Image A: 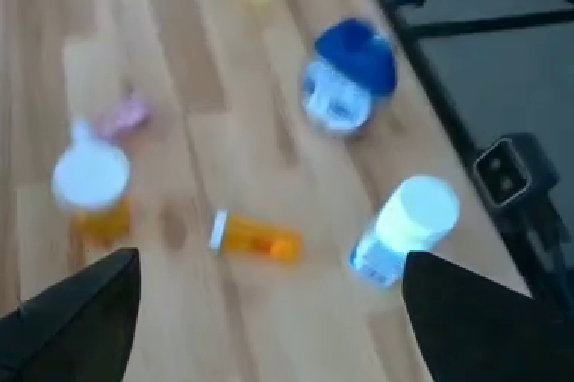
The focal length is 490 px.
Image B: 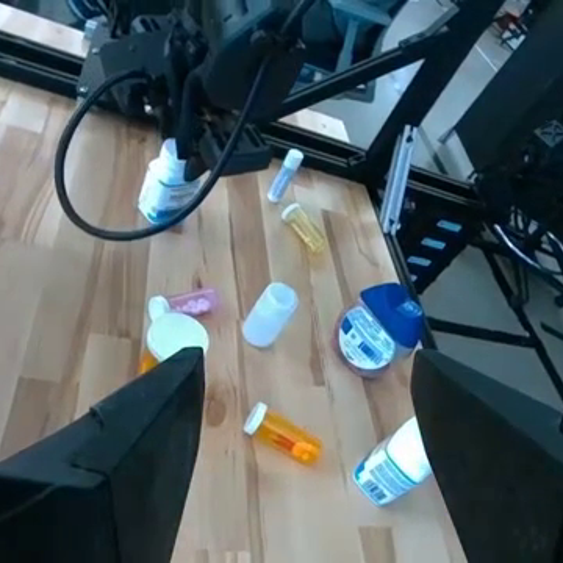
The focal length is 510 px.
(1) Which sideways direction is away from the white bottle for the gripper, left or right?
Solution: Left.
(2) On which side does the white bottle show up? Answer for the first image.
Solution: Right.
